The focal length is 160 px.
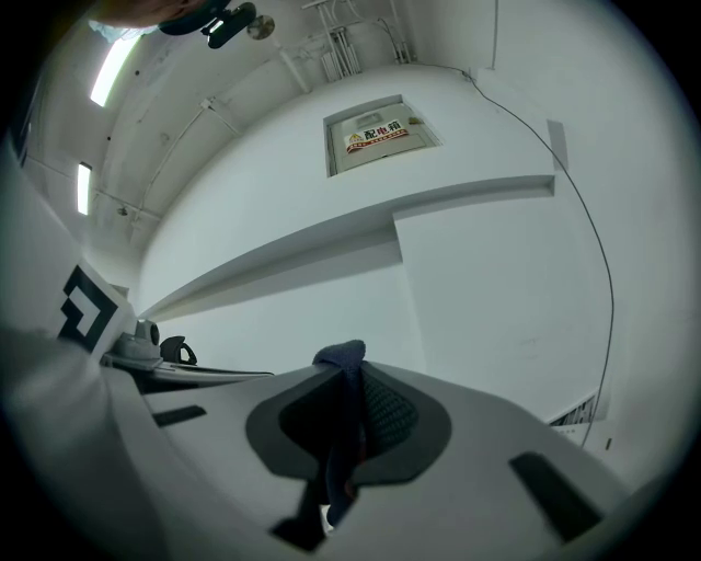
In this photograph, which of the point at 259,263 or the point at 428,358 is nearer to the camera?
the point at 428,358

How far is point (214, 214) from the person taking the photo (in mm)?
867

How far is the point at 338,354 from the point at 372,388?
30 mm

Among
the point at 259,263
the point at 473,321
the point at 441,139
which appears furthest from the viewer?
the point at 259,263

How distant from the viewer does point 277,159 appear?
2.439 feet

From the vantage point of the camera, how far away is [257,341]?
28.74 inches

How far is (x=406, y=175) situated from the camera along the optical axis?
471 millimetres

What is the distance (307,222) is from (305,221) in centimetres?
1.2

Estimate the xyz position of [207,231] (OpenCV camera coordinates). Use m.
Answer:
(-0.948, -0.319, 0.846)

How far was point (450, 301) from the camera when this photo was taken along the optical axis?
0.420 meters

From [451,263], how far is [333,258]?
1.453 ft

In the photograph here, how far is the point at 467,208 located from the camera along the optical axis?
445 millimetres

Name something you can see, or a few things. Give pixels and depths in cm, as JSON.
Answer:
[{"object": "wall panel", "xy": [378, 135], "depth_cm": 61.2}, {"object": "dark blue cloth", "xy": [342, 355], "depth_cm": 10.1}]

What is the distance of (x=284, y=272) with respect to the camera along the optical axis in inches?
29.54

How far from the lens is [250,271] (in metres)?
0.833

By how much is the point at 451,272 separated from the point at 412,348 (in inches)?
11.12

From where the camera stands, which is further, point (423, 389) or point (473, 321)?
point (473, 321)

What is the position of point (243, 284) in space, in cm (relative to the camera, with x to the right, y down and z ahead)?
(-62.1, 2.1, 83.6)
